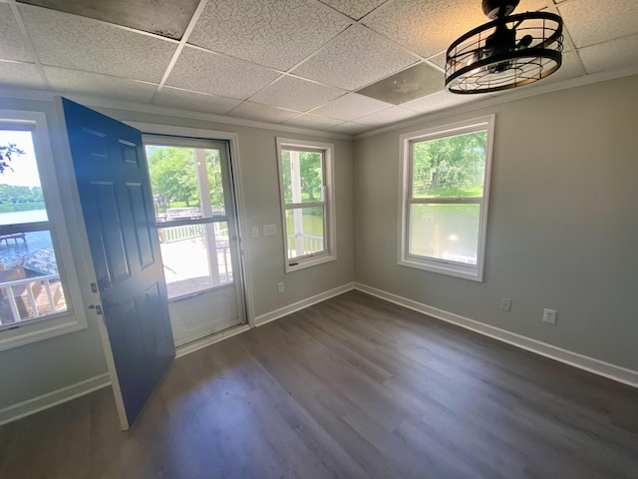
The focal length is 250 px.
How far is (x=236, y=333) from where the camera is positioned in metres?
2.80

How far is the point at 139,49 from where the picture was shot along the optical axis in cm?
129

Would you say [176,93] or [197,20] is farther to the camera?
[176,93]

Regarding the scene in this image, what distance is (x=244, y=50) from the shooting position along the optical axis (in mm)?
1347

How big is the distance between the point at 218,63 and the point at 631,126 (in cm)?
277

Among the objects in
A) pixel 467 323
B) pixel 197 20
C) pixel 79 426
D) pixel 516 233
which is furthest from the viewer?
pixel 467 323

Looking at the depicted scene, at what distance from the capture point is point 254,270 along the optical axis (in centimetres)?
291

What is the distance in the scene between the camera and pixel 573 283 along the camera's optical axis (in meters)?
2.05

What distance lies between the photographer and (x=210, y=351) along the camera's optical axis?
250 centimetres

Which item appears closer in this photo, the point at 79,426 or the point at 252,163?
the point at 79,426

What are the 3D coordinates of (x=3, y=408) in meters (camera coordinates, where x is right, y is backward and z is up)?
(-2.23, -1.77, -1.20)

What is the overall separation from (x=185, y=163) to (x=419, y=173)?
2.59 metres

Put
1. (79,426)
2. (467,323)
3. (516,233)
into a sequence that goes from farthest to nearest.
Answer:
(467,323) > (516,233) > (79,426)

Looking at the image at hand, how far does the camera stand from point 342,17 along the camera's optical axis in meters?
1.13

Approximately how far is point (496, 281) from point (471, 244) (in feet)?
1.44

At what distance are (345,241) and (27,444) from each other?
343cm

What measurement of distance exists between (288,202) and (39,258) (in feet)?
7.40

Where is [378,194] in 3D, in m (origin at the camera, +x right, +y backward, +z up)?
(0.81, -3.43, 0.62)

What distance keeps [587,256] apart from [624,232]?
0.27 m

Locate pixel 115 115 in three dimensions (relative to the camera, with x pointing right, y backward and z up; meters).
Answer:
(-1.64, -2.02, 1.00)

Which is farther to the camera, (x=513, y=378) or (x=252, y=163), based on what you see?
(x=252, y=163)

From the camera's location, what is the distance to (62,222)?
1.85m

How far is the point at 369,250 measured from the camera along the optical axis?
3703mm
